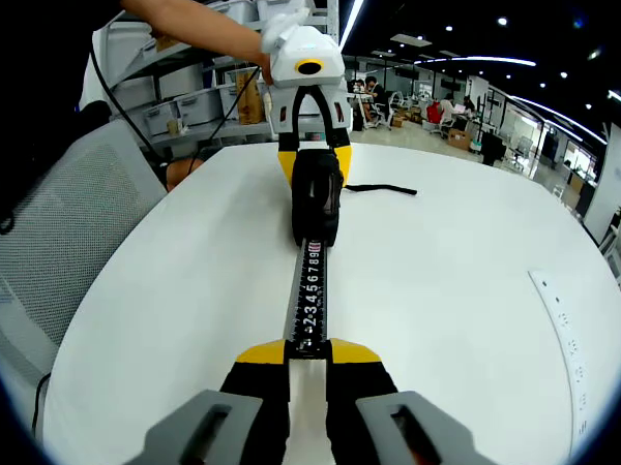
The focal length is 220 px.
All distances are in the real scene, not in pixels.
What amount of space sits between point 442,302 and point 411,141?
3.98 m

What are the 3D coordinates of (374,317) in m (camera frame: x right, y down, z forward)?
(0.050, 0.067, 0.157)

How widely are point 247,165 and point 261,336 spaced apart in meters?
0.35

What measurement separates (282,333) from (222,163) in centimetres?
40.2

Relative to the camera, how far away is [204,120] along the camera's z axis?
3.812ft

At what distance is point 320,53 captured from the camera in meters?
0.16

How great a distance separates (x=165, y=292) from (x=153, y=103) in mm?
1728

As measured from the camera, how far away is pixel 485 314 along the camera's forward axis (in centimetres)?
14.4

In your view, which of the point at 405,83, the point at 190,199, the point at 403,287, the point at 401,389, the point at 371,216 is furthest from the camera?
the point at 405,83

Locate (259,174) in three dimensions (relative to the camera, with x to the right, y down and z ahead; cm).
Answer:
(-9.1, -10.4, 37.1)

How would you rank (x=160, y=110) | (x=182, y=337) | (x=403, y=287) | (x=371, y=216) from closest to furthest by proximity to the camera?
(x=182, y=337) < (x=403, y=287) < (x=371, y=216) < (x=160, y=110)

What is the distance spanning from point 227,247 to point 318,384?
16.4 centimetres

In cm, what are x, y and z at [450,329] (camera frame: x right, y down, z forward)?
(11.6, 7.9, 14.1)

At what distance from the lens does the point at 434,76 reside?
3982mm

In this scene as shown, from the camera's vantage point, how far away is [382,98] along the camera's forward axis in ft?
11.62

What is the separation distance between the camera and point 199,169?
417 mm

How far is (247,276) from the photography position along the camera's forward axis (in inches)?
7.54

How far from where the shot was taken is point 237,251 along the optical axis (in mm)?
217

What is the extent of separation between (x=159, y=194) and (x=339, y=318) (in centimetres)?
38.1

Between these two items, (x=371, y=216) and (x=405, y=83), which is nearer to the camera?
(x=371, y=216)

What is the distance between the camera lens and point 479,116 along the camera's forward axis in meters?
3.22

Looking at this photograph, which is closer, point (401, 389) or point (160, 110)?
point (401, 389)

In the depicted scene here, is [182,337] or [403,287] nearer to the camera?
[182,337]
